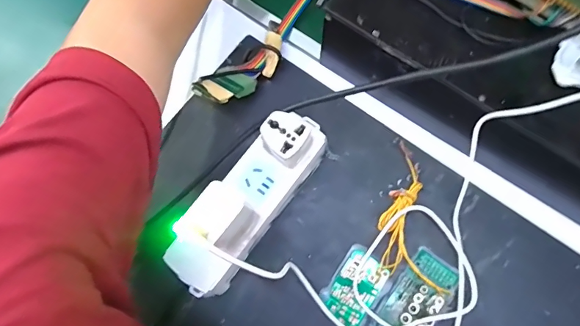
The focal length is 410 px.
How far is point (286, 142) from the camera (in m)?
0.336
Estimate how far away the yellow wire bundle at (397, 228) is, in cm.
37.1
